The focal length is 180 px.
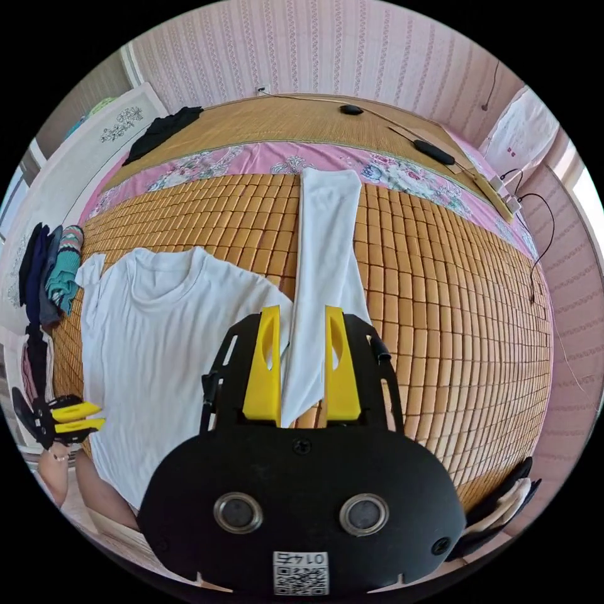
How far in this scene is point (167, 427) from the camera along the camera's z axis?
19.9cm

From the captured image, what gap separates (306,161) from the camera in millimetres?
338

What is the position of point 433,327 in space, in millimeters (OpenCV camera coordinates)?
(204, 33, 229)

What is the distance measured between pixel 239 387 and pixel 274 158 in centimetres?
49.0

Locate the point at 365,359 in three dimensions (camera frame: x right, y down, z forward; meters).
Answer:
(0.030, 0.025, 0.077)

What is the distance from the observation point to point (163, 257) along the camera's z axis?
268 mm

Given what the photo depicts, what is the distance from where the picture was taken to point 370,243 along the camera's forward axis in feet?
0.886

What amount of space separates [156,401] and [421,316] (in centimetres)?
45.3

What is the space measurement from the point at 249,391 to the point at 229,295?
20.6 cm

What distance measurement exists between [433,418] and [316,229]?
1.162 feet

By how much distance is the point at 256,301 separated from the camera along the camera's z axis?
236 mm

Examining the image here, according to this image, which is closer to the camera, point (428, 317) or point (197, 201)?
point (428, 317)

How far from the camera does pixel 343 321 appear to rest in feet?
0.322

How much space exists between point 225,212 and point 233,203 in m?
0.028

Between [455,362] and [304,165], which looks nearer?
[455,362]

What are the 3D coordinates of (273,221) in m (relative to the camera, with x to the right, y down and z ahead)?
(-0.050, -0.149, 0.288)

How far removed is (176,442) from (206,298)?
0.810 ft

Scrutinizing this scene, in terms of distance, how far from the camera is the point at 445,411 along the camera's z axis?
19.2 centimetres

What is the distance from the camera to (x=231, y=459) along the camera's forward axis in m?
0.038

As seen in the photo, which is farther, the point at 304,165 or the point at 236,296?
the point at 304,165

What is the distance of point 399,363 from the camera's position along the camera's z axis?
219 mm
